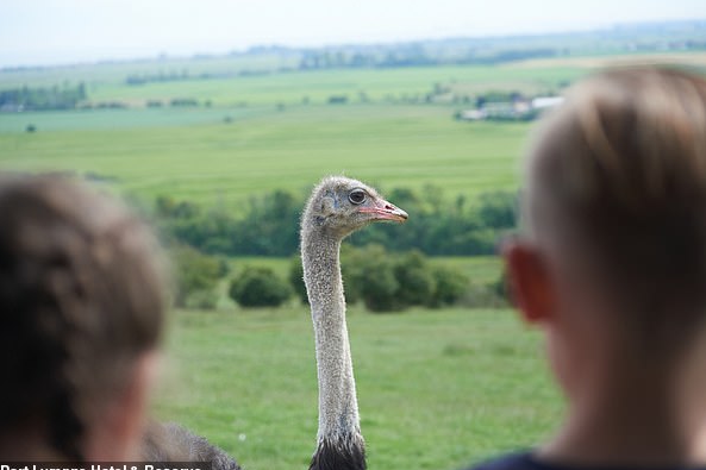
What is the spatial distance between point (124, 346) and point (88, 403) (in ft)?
0.28

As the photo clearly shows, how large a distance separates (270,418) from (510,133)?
55.6m

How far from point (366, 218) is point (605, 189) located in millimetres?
5028

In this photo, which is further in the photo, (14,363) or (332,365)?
(332,365)

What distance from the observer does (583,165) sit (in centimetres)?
137

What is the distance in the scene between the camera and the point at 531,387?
611 inches

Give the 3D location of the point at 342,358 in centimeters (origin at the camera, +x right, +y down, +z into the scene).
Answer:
(-5, 61, 587)

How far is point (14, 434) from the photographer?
4.79 ft

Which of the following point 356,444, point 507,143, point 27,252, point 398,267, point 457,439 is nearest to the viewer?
point 27,252

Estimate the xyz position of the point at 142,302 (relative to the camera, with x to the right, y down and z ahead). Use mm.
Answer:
(-251, 81, 1427)

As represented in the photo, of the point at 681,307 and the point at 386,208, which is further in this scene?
the point at 386,208

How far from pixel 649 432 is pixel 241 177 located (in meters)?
65.4

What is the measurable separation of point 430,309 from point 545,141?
2268 cm

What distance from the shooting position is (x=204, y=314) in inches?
925

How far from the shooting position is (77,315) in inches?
53.8

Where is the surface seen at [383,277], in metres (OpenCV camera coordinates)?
(0.59, 0.82, 22.85)

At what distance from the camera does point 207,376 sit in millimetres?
16327

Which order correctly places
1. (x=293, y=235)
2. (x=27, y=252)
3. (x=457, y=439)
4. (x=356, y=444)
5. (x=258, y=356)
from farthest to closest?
(x=293, y=235), (x=258, y=356), (x=457, y=439), (x=356, y=444), (x=27, y=252)

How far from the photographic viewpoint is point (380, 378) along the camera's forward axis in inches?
652

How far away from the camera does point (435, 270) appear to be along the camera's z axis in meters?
25.1

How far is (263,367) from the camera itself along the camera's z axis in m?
16.9

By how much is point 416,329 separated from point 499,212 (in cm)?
1712

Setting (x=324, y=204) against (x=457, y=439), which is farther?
(x=457, y=439)
